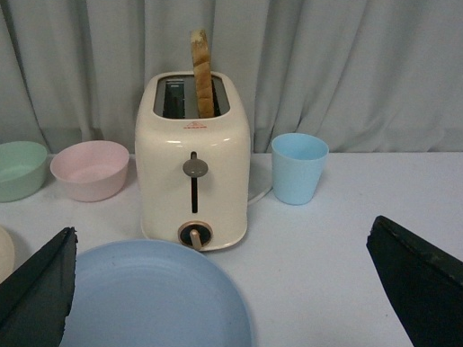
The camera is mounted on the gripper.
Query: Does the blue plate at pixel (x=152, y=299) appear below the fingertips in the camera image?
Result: Yes.
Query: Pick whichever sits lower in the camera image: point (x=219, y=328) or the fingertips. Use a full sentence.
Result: Point (x=219, y=328) is lower in the camera image.
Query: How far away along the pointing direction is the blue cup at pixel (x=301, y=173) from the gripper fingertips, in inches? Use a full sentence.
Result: Looking down the gripper's axis, the fingertips are behind the blue cup at pixel (x=301, y=173) by 12.6in.
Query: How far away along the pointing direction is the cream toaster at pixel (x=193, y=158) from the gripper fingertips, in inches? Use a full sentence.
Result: Looking down the gripper's axis, the fingertips are behind the cream toaster at pixel (x=193, y=158) by 8.9in.
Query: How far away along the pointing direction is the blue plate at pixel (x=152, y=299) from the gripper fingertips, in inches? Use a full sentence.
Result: Looking down the gripper's axis, the fingertips are behind the blue plate at pixel (x=152, y=299) by 6.6in.
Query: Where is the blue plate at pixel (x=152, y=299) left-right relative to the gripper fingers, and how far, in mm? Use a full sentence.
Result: The arm's lateral step to align the jaws with the blue plate at pixel (x=152, y=299) is 37mm to the left.
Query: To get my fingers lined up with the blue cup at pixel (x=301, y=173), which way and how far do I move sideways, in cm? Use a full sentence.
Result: The lateral shift required before the jaws line up with the blue cup at pixel (x=301, y=173) is 15.3cm to the right.
